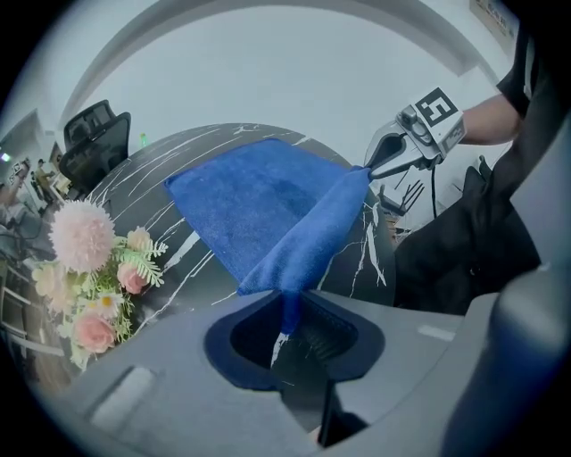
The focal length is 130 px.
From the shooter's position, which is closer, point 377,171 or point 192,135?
point 377,171

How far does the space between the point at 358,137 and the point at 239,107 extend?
2.334 ft

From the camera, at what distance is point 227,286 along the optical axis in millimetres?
123

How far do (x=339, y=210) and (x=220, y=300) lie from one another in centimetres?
16.2

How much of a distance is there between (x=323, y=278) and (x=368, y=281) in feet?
0.186

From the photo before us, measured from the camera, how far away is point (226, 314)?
0.215ft

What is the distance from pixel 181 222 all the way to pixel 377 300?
26.9 cm

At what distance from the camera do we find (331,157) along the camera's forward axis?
31.5 centimetres

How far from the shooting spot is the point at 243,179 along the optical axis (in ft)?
0.720

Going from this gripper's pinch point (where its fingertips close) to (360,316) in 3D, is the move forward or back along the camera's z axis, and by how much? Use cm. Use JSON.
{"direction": "back", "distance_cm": 4.9}

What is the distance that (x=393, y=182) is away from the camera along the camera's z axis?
85.0 centimetres

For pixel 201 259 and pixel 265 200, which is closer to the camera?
pixel 201 259

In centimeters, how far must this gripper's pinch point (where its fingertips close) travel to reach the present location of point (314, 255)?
3.4

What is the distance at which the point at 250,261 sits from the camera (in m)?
0.140

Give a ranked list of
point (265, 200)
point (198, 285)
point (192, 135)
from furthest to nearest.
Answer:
point (192, 135), point (265, 200), point (198, 285)

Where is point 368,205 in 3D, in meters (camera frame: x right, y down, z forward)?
(0.143, -0.035, 0.218)

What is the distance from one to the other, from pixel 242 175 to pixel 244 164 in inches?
1.49

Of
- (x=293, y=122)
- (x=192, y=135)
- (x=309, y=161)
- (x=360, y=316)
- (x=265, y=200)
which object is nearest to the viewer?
(x=360, y=316)

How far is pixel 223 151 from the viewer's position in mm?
285

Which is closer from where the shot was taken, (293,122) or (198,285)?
(198,285)

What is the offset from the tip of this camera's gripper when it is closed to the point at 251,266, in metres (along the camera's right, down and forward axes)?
(-0.046, -0.010, 0.027)

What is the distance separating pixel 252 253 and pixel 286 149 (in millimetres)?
275

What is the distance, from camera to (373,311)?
0.204 ft

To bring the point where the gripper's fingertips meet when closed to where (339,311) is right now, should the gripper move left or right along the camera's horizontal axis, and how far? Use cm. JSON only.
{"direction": "right", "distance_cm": 2.3}

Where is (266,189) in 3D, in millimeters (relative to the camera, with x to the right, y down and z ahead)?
(-33, -57, 209)

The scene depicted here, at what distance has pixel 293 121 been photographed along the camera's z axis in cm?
65.2

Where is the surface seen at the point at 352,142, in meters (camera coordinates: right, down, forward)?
(0.392, -0.499, 0.686)
